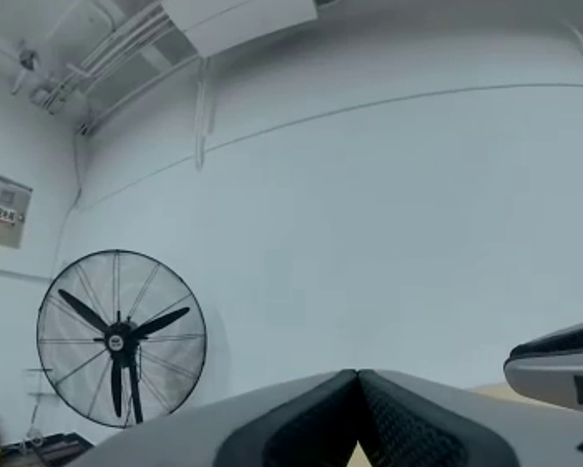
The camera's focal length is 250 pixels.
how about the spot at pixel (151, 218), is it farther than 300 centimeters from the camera Nope.
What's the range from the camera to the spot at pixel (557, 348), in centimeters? Approx. 10.1 centimeters.
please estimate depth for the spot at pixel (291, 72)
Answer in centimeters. Approx. 144.1 centimeters.
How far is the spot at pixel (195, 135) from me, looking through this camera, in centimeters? Approx. 155.1 centimeters.
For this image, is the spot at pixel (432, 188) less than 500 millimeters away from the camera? Nope.
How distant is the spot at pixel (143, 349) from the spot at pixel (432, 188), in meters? Approx. 1.420 meters.
